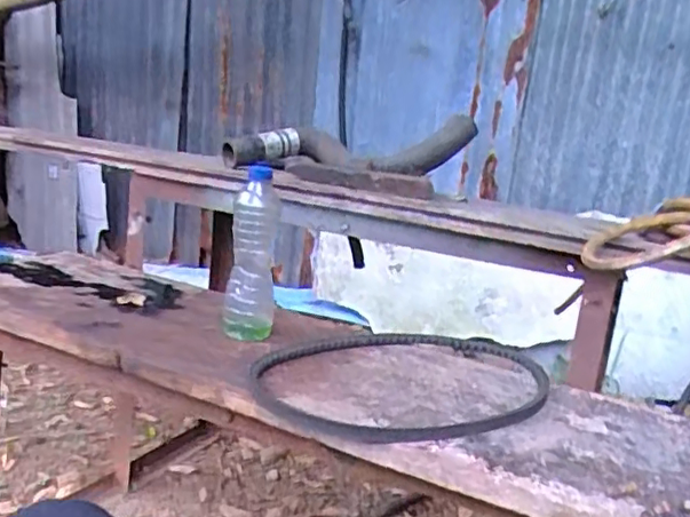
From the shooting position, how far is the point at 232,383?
0.801 m

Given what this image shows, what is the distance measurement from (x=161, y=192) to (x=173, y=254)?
1.647 meters

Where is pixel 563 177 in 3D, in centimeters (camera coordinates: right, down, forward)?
(61.4, -22.7, 195.0)

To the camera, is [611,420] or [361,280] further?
[361,280]

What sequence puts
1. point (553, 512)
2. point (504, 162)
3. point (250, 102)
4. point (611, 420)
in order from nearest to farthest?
point (553, 512)
point (611, 420)
point (504, 162)
point (250, 102)

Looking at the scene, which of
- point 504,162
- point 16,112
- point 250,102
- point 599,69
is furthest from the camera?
point 250,102

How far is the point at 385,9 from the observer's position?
6.499 feet

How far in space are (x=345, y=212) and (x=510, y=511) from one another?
496mm

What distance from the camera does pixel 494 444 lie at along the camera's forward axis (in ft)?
2.300

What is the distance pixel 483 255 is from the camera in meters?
0.966

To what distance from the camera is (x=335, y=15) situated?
7.565 feet

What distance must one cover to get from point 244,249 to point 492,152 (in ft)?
4.097

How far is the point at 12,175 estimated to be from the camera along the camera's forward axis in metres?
2.608

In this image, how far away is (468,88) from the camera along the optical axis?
1943mm

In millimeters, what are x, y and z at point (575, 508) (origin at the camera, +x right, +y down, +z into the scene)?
(204, 222, 616)

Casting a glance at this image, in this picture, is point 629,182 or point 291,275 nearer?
point 629,182

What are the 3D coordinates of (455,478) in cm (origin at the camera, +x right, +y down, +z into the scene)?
(10.6, 21.0, 66.0)

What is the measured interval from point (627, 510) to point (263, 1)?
2.101 meters

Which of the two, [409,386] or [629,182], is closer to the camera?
[409,386]

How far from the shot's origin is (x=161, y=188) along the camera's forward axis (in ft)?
3.916

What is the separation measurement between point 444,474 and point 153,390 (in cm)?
37.4

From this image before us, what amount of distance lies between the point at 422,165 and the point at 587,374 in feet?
1.209

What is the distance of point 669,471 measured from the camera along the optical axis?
0.686m
